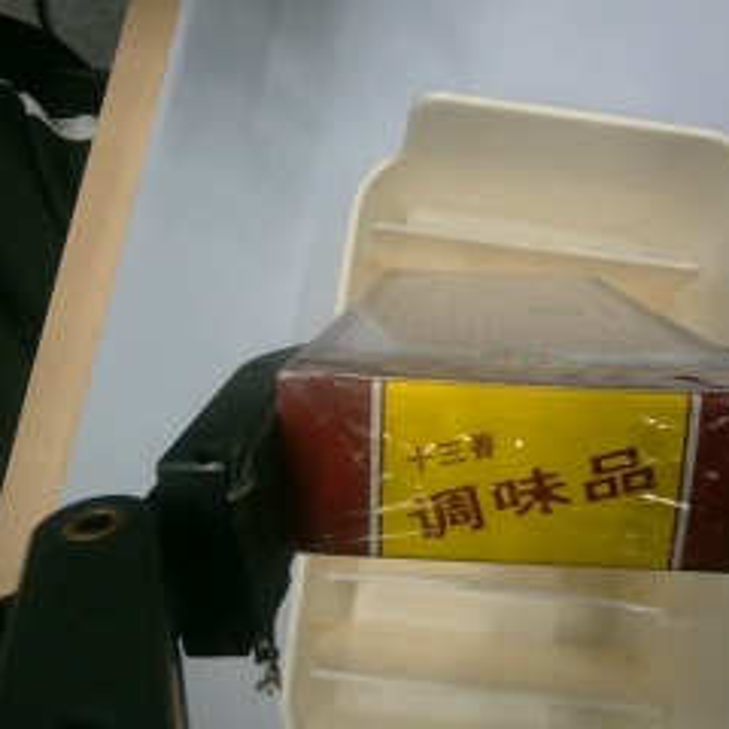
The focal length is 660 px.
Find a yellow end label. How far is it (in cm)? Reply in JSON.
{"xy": [530, 472], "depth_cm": 7.0}
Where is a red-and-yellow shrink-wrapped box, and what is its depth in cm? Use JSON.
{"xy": [520, 426], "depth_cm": 7.0}
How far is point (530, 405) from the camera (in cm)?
7.0
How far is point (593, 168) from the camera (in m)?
0.25
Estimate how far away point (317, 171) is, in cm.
31.1
